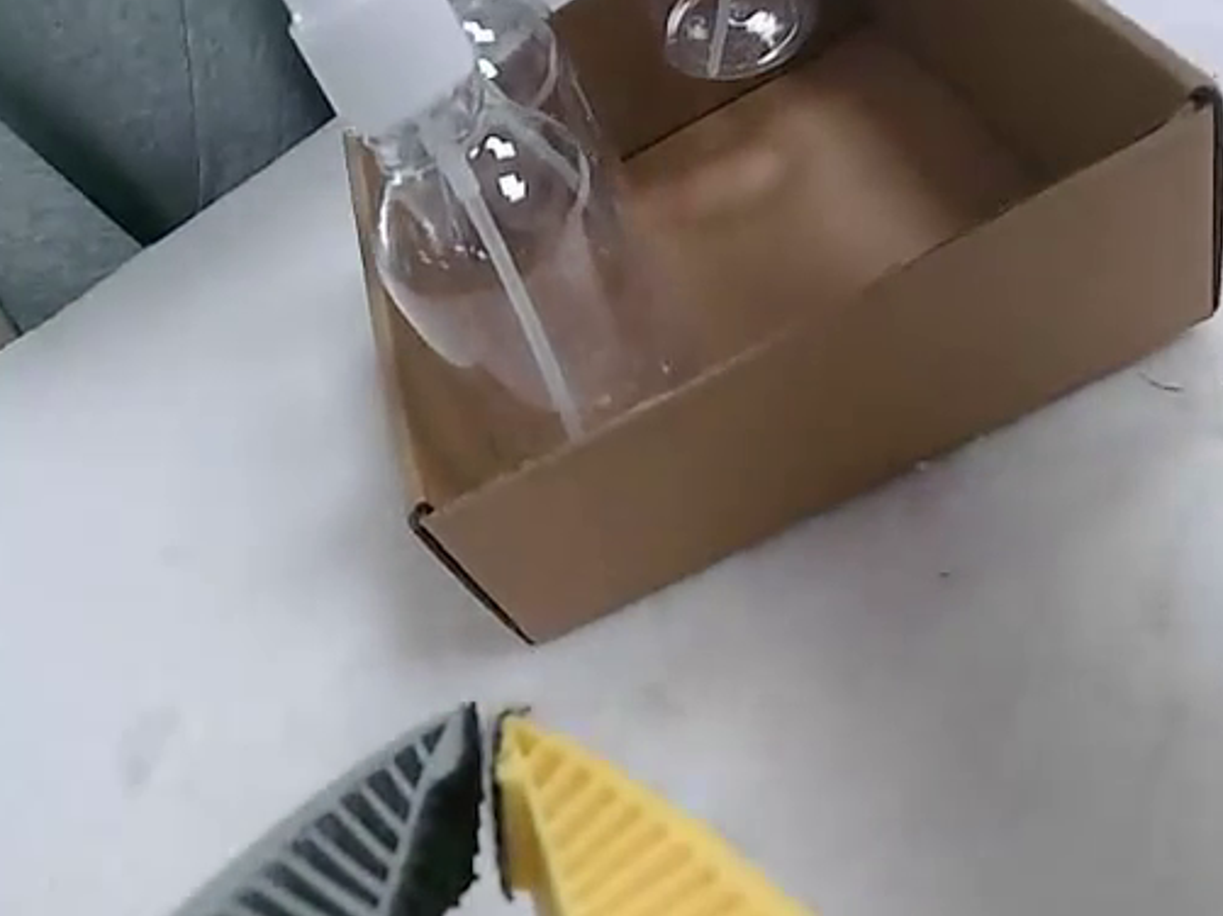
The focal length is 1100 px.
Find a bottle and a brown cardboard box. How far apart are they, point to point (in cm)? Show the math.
Bottle: pixel (736, 20), depth: about 30.1 cm
Brown cardboard box: pixel (895, 222), depth: about 27.5 cm
Difference across the image: about 7.2 cm
Depth difference = 30.1 - 27.5 = 2.6 cm
Straight-line distance = sqrt(difference across the image^2 + depth difference^2) = sqrt(7.2^2 + 2.6^2) = 7.7 cm
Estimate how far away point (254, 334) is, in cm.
39.6
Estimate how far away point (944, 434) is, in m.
0.222
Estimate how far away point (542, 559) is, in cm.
22.3
